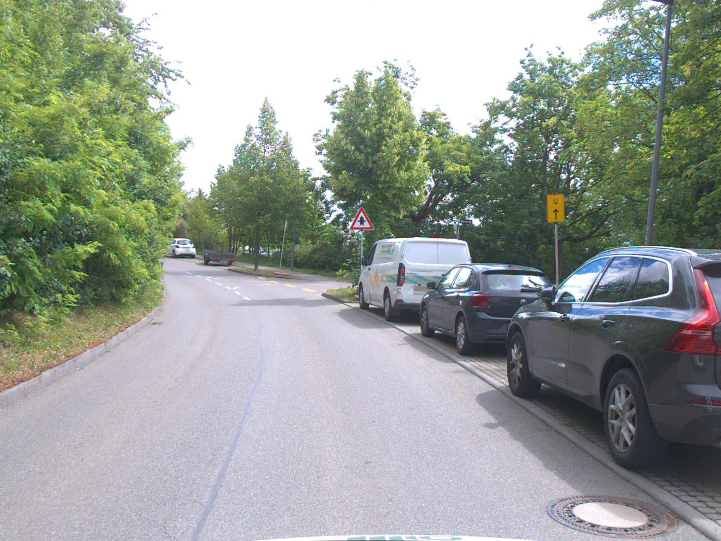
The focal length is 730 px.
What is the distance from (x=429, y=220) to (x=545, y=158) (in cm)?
792

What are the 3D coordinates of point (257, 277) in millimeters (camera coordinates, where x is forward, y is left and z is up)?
(39207, 5569, -368)

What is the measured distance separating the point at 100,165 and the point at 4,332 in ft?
8.86

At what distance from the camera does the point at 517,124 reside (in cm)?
4414

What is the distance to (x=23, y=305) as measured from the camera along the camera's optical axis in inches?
413

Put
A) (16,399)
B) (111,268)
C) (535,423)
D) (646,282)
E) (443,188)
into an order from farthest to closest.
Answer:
1. (443,188)
2. (111,268)
3. (16,399)
4. (535,423)
5. (646,282)

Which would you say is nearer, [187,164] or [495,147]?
[187,164]

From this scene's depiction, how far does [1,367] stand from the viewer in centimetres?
835

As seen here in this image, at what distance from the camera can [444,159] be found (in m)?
41.2

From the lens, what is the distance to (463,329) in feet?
39.1

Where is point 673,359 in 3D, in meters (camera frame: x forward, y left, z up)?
(5.07, -2.19, -0.59)

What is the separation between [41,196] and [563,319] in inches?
261

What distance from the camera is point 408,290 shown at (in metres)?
16.7

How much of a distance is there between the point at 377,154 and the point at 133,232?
481 inches

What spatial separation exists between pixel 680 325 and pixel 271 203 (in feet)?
126

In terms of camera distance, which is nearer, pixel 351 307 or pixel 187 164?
pixel 351 307

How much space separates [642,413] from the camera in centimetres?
539

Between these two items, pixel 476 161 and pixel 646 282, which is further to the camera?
pixel 476 161

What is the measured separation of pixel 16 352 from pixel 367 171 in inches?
703

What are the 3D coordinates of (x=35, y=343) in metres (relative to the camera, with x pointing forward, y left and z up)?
(9.80, 4.36, -0.94)

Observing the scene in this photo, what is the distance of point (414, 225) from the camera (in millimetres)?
43772

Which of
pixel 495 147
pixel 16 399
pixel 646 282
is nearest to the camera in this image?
pixel 646 282

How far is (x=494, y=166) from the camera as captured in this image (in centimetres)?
4093
